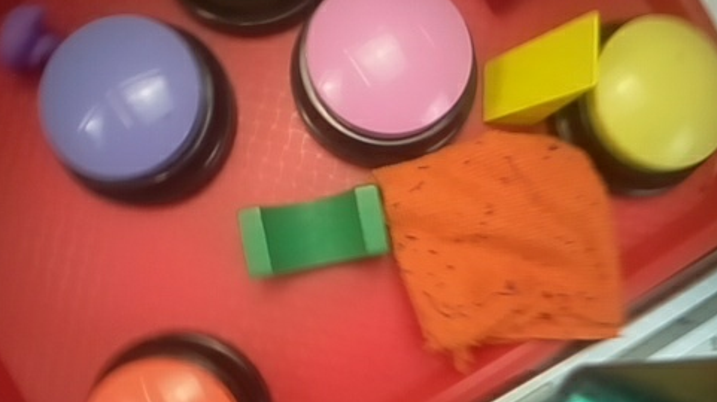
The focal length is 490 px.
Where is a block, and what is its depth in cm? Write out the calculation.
Location: (313, 231)
Edges: (243, 247), (385, 218)
Size in the image = √((385 - 243)² + (247 - 218)²) = 145 px
Actual size ≈ 6.0 cm
Depth = focal length × actual size / size in the image = 490 × 6.0 / 145 = 20.3 cm
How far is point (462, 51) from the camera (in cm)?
20.4
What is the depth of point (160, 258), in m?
0.231
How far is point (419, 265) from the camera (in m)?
0.217
